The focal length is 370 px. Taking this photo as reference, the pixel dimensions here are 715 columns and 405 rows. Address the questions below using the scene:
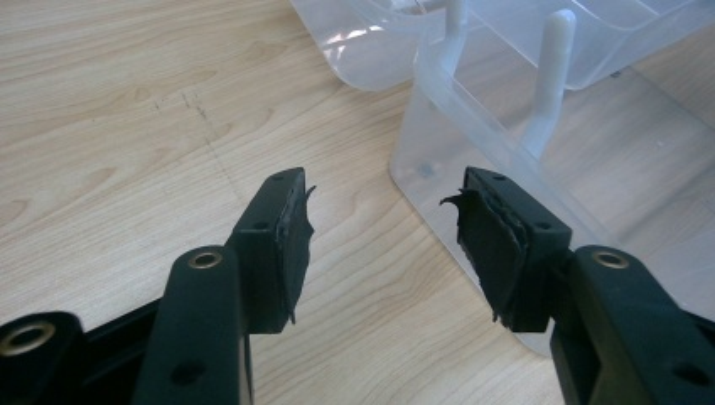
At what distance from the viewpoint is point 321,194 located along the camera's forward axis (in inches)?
9.97

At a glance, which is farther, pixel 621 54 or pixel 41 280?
pixel 41 280

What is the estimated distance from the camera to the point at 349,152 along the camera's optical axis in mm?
274

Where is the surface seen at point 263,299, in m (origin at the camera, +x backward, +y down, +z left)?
(-0.081, 0.021, 0.021)

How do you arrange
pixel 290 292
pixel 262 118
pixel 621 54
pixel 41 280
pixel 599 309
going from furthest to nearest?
pixel 262 118
pixel 41 280
pixel 621 54
pixel 290 292
pixel 599 309

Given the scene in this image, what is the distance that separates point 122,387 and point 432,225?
0.694 feet

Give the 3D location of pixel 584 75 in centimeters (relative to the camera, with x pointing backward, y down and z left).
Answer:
(-14.1, -5.0, -8.8)

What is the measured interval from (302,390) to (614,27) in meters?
0.209

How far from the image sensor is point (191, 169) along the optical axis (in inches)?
9.87

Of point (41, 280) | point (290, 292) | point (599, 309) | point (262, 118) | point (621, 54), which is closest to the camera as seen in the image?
point (599, 309)

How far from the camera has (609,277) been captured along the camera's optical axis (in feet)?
0.218

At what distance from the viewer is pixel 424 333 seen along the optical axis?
216 mm

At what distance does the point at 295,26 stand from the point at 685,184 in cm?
36.4

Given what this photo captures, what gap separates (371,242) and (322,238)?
32mm

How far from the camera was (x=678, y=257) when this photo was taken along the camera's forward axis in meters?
0.266

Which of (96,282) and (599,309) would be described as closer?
(599,309)

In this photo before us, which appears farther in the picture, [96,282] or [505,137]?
[96,282]

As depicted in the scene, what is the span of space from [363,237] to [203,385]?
0.641 feet

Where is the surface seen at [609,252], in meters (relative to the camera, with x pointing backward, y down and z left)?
(-0.074, 0.010, -0.051)

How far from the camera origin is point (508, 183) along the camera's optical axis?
0.329 ft

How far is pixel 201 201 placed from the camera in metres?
0.240

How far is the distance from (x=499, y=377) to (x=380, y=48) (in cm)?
27.8

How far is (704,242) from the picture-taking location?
0.903 ft
